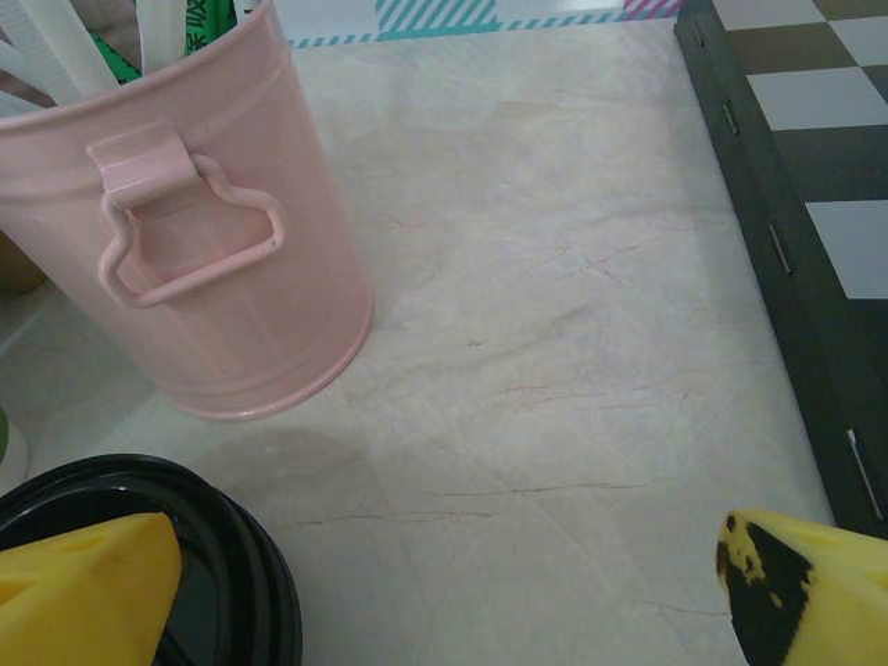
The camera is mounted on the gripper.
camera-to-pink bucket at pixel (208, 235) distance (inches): 5.3
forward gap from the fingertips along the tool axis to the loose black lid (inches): 0.3
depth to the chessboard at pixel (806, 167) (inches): 6.9
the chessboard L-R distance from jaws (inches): right by 4.7
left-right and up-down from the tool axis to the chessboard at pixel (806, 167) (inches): right by 4.7, then up by 1.7
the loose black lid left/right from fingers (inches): left by 1.8
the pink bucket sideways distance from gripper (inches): left by 2.3
